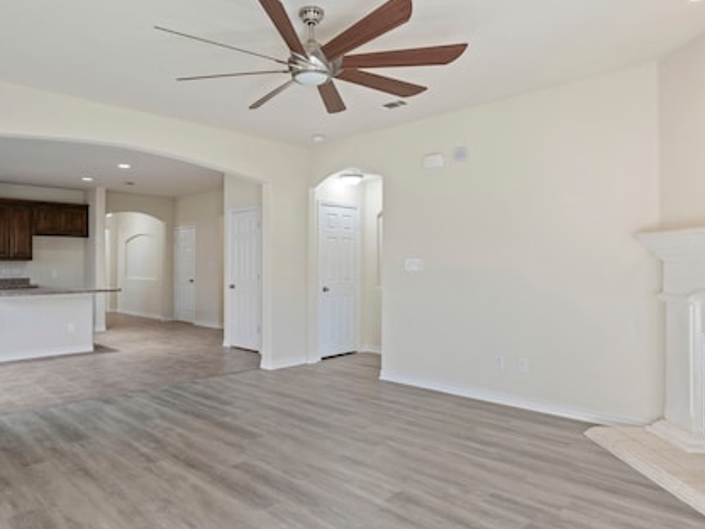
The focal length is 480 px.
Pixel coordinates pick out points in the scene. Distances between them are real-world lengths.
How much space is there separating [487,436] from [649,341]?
1439mm

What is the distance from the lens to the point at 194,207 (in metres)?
9.95

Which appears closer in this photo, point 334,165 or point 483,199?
point 483,199

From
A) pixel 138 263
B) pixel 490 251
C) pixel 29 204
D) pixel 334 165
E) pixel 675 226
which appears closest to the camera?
pixel 675 226

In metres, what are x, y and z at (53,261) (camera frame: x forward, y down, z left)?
(9.12, -0.06, 5.81)

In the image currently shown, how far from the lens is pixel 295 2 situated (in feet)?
8.84

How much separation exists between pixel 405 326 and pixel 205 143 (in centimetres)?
299

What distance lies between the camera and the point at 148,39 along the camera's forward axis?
314 centimetres

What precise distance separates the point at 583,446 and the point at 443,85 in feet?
9.84

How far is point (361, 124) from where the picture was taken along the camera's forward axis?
5.30m

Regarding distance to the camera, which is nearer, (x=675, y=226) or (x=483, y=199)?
(x=675, y=226)

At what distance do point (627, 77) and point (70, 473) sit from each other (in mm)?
4887

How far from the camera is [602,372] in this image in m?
4.04

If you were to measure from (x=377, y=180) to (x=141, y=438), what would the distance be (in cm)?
472

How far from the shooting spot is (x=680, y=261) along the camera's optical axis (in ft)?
11.5

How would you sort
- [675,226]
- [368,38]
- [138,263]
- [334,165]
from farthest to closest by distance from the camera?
[138,263], [334,165], [675,226], [368,38]

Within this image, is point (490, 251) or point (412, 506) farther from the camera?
point (490, 251)

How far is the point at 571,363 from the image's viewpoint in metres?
4.20

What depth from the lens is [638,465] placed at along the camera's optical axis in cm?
318

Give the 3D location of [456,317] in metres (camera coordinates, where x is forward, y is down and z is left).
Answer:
(4.96, 0.53, -1.04)

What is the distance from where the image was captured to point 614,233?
13.0 ft

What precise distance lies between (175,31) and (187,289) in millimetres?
7931

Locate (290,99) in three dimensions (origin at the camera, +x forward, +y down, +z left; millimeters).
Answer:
(4321, -1497, 565)
